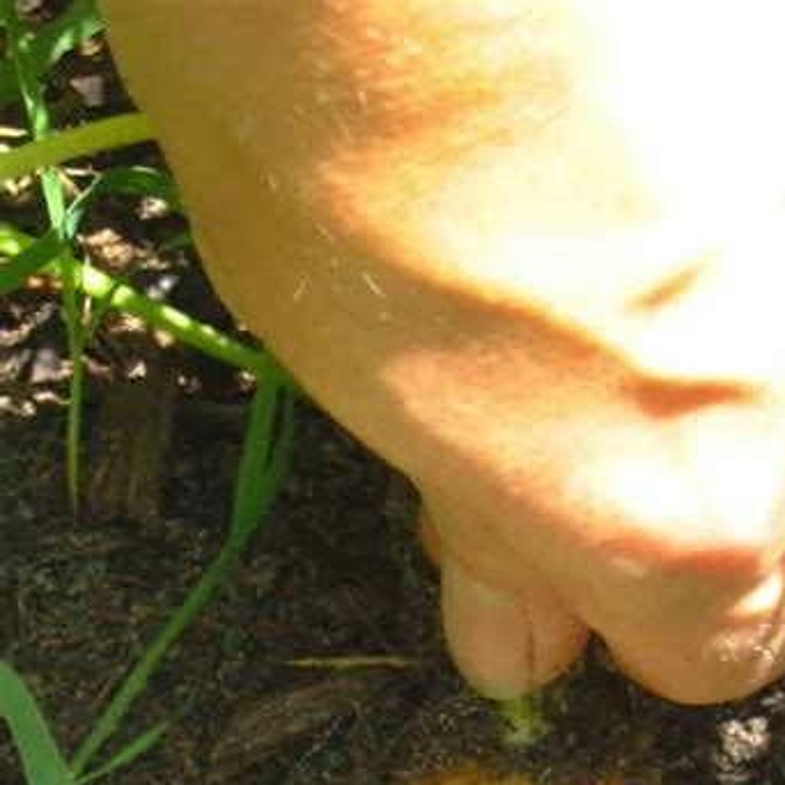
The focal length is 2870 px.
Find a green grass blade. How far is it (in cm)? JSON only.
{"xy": [246, 519], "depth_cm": 42.8}
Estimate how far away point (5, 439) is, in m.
0.462
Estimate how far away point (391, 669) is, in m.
0.450
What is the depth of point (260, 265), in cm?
34.3
